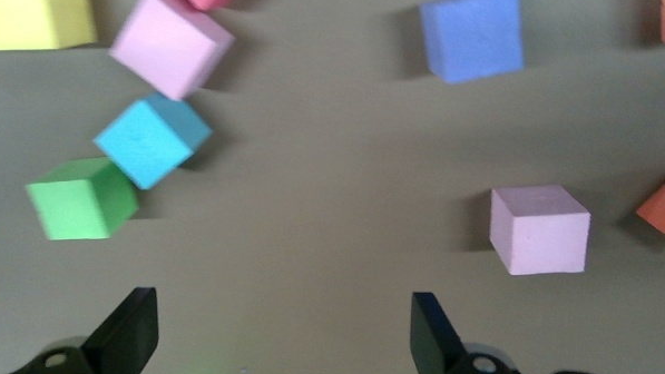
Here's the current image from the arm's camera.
In the gripper's forward direction, the gap from the tips to the pale pink block at (168, 40) measures 7.0 in.
Horizontally, the yellow-green block at (20, 9) is offset from the gripper to the left.
The lateral and vertical move bringing the gripper in line with the pale pink block at (168, 40) is 3.9 in left and 5.2 in up.
Along where the gripper points, the separation between its tips and the yellow-green block at (20, 9) is 7.1 in.
